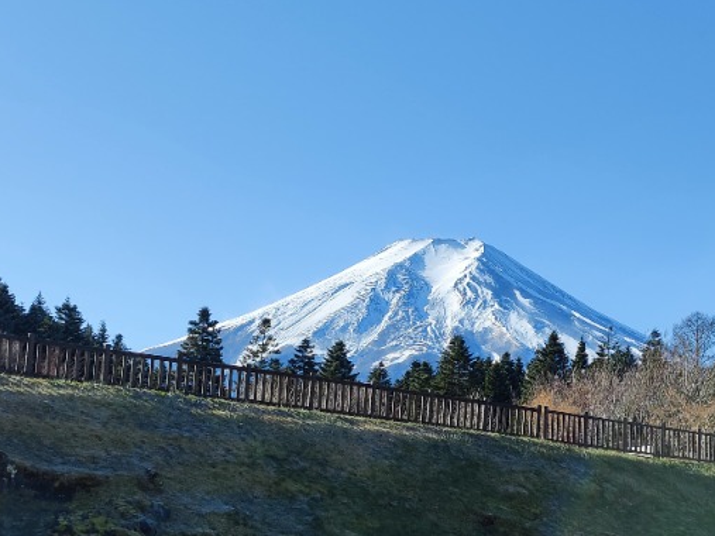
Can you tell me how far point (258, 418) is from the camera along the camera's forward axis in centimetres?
3175

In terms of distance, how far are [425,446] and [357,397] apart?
2907mm

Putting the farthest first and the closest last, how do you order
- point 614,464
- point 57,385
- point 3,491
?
point 614,464, point 57,385, point 3,491

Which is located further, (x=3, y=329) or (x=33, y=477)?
(x=3, y=329)

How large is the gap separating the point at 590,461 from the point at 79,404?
56.5 feet

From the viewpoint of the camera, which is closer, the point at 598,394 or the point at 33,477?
the point at 33,477

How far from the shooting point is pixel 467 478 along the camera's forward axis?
32.4 metres

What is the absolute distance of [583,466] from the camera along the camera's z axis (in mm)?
35814

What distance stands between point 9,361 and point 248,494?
25.3ft

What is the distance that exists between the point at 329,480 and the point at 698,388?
50.4 meters

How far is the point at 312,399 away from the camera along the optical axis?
34.0 meters

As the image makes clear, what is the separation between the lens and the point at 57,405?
2863 centimetres

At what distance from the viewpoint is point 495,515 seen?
30.5m

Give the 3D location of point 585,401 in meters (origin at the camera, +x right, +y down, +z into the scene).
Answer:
(16.79, 9.81, 77.83)

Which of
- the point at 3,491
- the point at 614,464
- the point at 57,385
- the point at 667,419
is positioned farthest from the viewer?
the point at 667,419

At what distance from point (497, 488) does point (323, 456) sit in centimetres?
561

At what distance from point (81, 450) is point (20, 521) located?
9.96 feet

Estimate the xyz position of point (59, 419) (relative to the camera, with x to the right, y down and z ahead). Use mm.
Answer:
(-7558, 3875, 27979)

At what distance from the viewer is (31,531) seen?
78.4 feet

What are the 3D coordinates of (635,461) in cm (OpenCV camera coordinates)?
(990, 692, 3758)

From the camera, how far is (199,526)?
1003 inches

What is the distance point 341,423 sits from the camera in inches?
1299

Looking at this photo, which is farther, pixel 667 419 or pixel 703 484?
pixel 667 419
